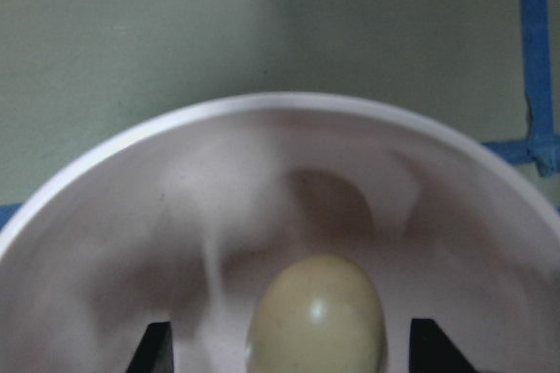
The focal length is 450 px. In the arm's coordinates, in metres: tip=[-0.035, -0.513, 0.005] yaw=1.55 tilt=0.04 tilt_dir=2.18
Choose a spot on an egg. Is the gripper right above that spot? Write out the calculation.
Egg: pixel (315, 339)
Spot straight below the gripper: (287, 338)
Gap right in the image ≈ 0.006 m
Gap up in the image ≈ 0.013 m
Image right, in the arm's axes = (cos(yaw), sin(yaw)) = (cos(1.55), sin(1.55)) = (0.021, 1.000)
Image up, in the arm's axes = (-sin(yaw), cos(yaw)) = (-1.000, 0.021)
Move = gap right · image right + gap up · image up = 0.006 · (0.021, 1.000) + 0.013 · (-1.000, 0.021) = (-0.013, 0.006) m
Goal = tip + move = (-0.035, -0.513) + (-0.013, 0.006) = (-0.048, -0.507) m
Length of the move = √((-0.013)² + 0.006²) = 0.014 m
Lined up (within 0.02 m)? 0.014 < 0.02, so yes
